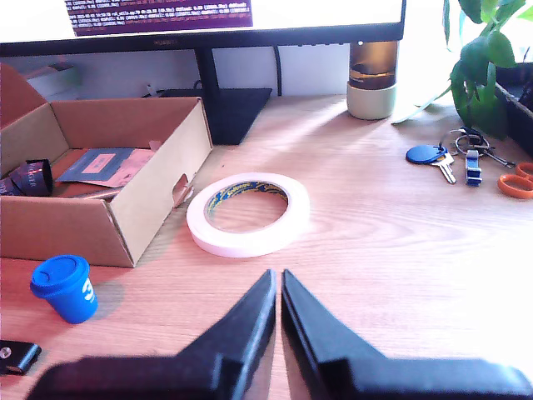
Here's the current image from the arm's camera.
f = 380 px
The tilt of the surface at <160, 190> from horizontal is 90 deg.
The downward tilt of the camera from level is 35 deg.
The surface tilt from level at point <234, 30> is 87 deg.
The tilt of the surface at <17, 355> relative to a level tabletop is 4 deg.
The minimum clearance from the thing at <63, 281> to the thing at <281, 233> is 8.0 cm.
